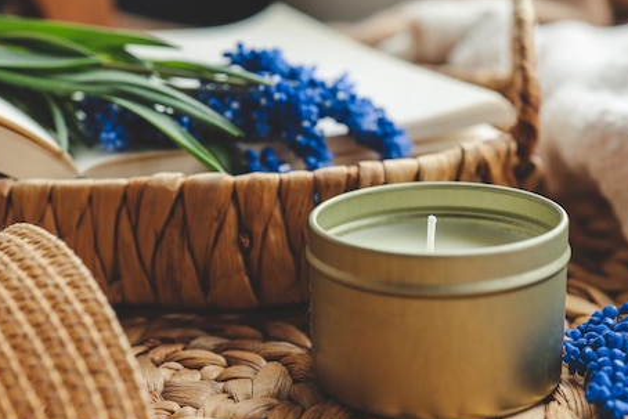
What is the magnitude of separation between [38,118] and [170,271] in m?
0.14

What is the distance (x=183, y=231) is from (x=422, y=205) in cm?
13

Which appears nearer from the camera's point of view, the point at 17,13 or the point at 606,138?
the point at 606,138

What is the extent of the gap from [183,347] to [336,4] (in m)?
1.33

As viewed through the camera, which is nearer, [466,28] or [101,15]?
[466,28]

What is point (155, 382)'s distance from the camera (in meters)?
0.44

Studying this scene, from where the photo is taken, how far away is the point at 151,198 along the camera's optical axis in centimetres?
48

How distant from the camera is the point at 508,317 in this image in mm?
367

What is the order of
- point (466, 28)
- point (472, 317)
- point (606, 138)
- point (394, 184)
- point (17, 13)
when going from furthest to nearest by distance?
1. point (17, 13)
2. point (466, 28)
3. point (606, 138)
4. point (394, 184)
5. point (472, 317)

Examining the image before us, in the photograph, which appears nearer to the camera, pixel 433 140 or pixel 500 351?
pixel 500 351

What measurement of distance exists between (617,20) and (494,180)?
0.55 m

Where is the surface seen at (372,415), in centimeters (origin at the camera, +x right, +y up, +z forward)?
(3, -9, 39)

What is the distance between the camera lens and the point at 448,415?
0.38 meters

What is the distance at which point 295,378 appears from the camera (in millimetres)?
436

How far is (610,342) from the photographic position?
41cm

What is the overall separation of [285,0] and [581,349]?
59.9 inches

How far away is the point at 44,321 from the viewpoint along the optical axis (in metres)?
0.36

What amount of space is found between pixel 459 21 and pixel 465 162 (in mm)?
410

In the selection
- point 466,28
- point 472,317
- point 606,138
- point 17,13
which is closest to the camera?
point 472,317

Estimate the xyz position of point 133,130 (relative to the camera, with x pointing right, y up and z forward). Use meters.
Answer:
(-0.11, 0.05, 0.55)

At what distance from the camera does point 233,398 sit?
1.39 ft

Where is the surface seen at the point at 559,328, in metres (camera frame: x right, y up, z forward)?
(0.11, -0.05, 0.39)

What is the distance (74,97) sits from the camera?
0.61 m
